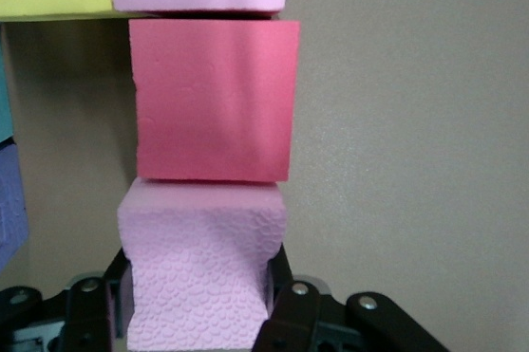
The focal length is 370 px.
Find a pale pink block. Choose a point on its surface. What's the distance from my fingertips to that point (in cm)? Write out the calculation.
Where the fingertips would meet: pixel (205, 267), depth ≈ 16.4 cm
Pale pink block: pixel (200, 242), depth ≈ 13.1 cm
Ahead = object depth − fingertip depth = 13.1 − 16.4 = -3.3 cm
Right of the fingertips ≈ 0.1 cm
Down from the fingertips ≈ -2.1 cm
Distance = √(ahead² + right² + down²) = √((-3.3)² + 0.1² + (-2.1)²) = 3.9 cm
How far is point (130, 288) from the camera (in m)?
0.133
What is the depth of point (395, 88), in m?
0.185
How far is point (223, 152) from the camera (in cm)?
13.6
